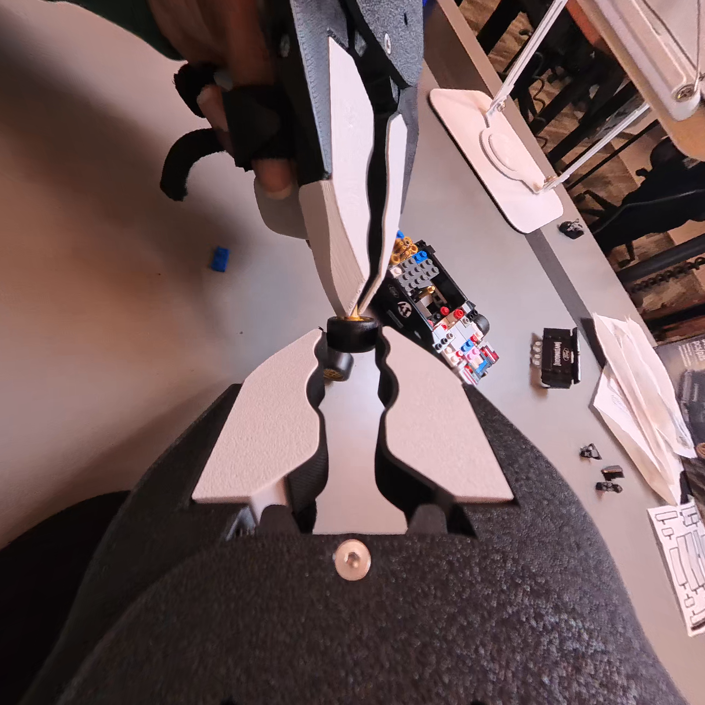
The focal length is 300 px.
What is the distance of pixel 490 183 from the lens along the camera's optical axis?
14.78 inches

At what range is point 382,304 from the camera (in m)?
0.232

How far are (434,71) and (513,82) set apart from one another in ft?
0.350

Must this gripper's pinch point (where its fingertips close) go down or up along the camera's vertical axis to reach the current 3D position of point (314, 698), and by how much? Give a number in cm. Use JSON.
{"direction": "down", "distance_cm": 5.1}

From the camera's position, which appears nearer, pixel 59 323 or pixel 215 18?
pixel 215 18

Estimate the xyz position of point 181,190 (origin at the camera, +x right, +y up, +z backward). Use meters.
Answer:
(-0.089, 0.085, -0.155)

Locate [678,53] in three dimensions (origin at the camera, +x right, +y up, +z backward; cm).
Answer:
(27.3, 25.1, -24.8)

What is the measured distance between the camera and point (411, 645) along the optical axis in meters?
0.041

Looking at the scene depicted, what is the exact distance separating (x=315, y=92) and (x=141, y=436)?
0.536 feet

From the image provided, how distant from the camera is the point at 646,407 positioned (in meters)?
0.327

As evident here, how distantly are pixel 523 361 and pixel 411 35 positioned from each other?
269mm

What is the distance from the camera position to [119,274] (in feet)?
0.541

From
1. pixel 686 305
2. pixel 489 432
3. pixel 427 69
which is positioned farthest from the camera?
pixel 686 305

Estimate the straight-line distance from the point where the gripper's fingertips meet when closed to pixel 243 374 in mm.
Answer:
76

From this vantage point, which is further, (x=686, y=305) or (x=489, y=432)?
(x=686, y=305)

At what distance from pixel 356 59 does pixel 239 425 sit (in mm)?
133

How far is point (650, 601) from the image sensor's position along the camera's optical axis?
0.268 meters

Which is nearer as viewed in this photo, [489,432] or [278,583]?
[278,583]

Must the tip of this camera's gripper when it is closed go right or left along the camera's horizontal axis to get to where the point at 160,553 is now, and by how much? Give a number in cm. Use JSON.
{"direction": "left", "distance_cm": 3.5}

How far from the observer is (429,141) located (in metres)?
0.350

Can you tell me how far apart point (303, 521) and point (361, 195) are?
0.168 metres

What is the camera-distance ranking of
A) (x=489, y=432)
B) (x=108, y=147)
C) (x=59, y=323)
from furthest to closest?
(x=108, y=147), (x=59, y=323), (x=489, y=432)

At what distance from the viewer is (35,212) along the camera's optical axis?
0.157m

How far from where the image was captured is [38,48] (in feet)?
0.604

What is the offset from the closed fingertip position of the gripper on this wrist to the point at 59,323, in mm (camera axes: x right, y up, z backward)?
(-145, 6, -3)

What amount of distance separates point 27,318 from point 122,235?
0.064 metres

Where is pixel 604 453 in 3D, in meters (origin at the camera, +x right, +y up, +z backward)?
(0.263, -0.105, -0.308)
